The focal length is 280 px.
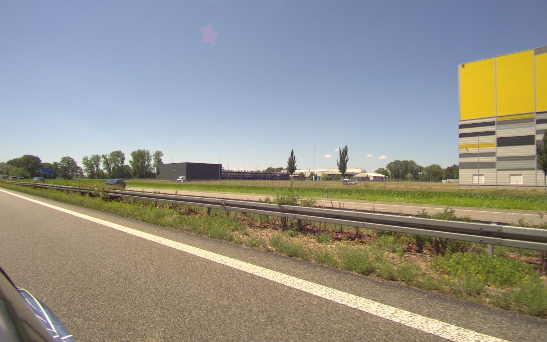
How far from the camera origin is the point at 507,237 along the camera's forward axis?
427 centimetres

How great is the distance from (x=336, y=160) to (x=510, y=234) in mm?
63106

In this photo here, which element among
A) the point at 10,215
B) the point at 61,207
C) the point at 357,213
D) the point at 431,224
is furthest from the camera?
the point at 61,207

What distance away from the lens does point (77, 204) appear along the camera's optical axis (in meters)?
14.6

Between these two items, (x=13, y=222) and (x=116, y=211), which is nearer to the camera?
(x=13, y=222)

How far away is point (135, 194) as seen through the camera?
43.6 feet

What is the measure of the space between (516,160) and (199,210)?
71.9m

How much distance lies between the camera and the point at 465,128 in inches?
2568

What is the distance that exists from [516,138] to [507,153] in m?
3.43

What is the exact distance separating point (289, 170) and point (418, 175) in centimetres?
3085

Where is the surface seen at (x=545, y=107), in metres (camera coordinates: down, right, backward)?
(-12.06, 54.92, -56.53)

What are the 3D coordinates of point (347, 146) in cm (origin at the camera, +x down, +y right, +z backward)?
(-528, 1833, -6683)

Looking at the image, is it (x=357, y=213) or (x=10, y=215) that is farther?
(x=10, y=215)

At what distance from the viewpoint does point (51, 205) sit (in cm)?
1437

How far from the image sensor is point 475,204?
21094mm

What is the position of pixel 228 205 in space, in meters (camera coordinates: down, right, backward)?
(1.07, -1.26, -8.75)

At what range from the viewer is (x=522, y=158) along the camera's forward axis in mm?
58476

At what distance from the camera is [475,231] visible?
15.2 ft

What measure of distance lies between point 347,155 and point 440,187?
67.8 feet

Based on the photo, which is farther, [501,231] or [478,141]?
[478,141]

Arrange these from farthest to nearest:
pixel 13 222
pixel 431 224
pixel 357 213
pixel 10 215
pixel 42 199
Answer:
pixel 42 199 > pixel 10 215 > pixel 13 222 > pixel 357 213 > pixel 431 224

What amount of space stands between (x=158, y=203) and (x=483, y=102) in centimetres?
7474

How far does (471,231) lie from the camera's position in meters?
4.66
